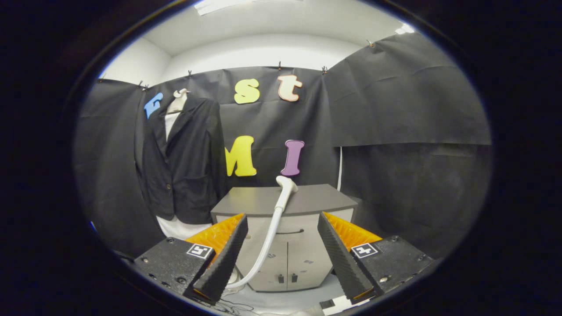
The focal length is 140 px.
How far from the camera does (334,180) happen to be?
1.038m

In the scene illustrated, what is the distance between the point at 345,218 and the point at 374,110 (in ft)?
2.008

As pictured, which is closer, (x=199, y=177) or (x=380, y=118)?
(x=199, y=177)

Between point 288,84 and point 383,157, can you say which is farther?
point 288,84

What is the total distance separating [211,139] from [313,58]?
1223mm

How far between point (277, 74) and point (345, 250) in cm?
124.9

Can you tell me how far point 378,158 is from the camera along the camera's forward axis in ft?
2.245

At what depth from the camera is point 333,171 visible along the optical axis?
1.032m

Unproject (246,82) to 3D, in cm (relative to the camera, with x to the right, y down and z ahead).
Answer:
(-30.3, -70.4, 91.9)

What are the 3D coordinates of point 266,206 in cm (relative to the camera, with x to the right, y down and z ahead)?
(-6.8, 19.8, 50.0)

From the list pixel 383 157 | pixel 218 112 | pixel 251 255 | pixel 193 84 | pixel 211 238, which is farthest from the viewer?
pixel 193 84

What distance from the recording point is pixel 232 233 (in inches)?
3.84

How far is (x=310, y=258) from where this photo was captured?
0.482m

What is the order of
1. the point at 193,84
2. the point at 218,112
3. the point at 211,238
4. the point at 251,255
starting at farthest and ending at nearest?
1. the point at 193,84
2. the point at 218,112
3. the point at 251,255
4. the point at 211,238

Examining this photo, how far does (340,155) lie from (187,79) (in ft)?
5.120

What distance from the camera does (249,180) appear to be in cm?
99.3

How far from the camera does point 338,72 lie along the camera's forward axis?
771 millimetres

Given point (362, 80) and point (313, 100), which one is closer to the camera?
point (362, 80)

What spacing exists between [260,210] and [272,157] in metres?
0.585

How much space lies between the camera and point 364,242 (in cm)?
7.6

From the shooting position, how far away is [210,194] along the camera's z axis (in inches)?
20.10

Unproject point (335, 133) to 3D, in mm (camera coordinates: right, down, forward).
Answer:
(364, -226, 965)

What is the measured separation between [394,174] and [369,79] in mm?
611
